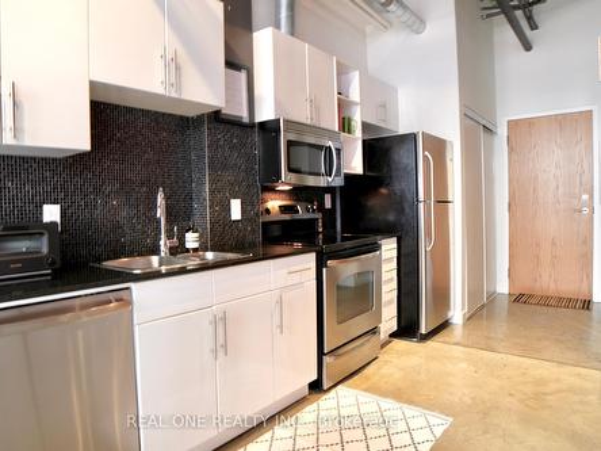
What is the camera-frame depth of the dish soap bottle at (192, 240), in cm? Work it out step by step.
Opposite edges: (192, 224), (192, 252)
True size across the view ≈ 17.0 cm
Apparent size = 252 − 224 = 28 px
Focal length ≈ 410 px
Depth = focal length × true size ÷ apparent size = 410 × 17.0 ÷ 28 = 248.9 cm
